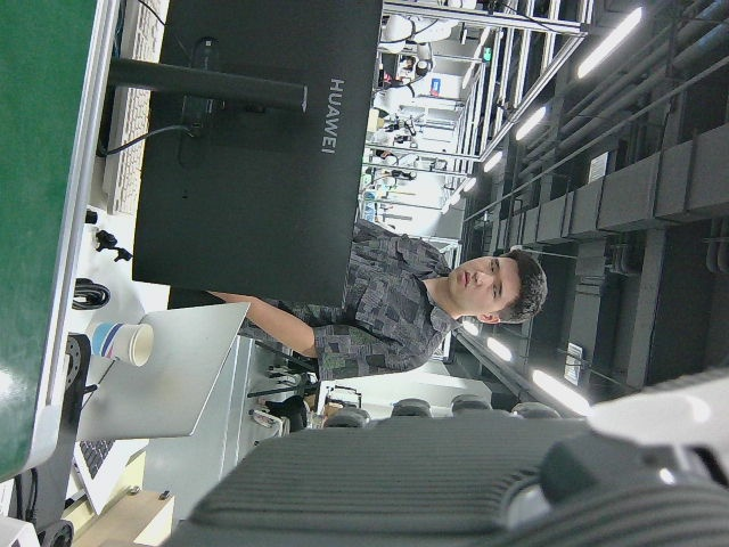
Along the viewing direction, how far away is the station at (433, 296) (cm)? Reply in plain English.
The range from the camera to the station at (433, 296) is 121.3 centimeters.
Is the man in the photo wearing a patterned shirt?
Yes, his shirt has a dark patchwork-like pattern.
For the log: distance between the station at (433, 296) and point (58, 475) (cm)? Reply in plain English.
Straight-line distance, the station at (433, 296) to point (58, 475): 78.9 centimeters.
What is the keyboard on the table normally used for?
It is normally used for typing on a computer.
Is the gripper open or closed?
It isn't possible to tell from this photo, because the gripper's jaws can't be made out clearly.
